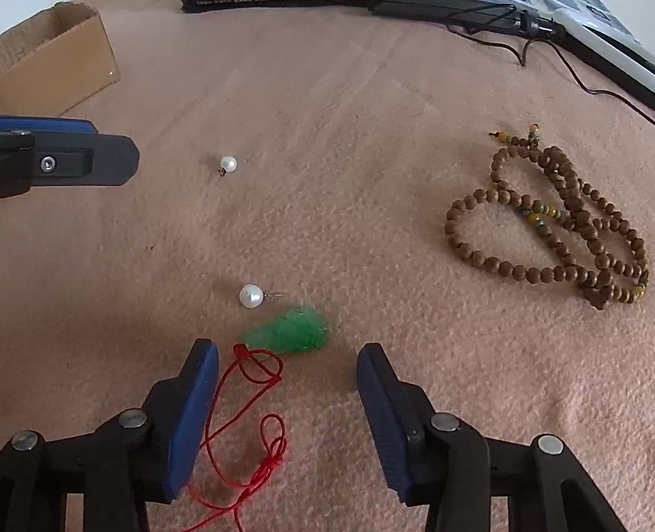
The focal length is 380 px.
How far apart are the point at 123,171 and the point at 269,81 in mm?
146

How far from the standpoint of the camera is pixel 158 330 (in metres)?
0.133

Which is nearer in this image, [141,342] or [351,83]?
[141,342]

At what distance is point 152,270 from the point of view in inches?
5.80

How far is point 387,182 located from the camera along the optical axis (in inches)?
6.96

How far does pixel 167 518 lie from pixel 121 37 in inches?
16.76

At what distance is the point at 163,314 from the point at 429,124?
175 mm

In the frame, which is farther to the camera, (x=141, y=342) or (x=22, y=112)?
(x=22, y=112)

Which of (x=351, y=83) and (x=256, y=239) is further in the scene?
(x=351, y=83)

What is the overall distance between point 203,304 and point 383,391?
3.16 inches

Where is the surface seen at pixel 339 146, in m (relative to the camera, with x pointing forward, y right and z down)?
(0.191, 0.007, -0.063)

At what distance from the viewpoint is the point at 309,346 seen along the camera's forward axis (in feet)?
0.432

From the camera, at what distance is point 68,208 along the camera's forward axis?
0.549ft

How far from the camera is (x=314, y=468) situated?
4.31 inches

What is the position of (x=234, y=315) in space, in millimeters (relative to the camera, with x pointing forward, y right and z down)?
(138, -35, 19)

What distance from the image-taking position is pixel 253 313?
139 mm

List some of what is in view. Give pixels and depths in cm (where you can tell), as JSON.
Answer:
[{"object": "red cord", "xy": [267, 467]}, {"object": "brown bead necklace", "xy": [554, 217]}, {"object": "green pendant", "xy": [289, 330], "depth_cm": 13.5}]

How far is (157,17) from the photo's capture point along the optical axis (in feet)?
1.077
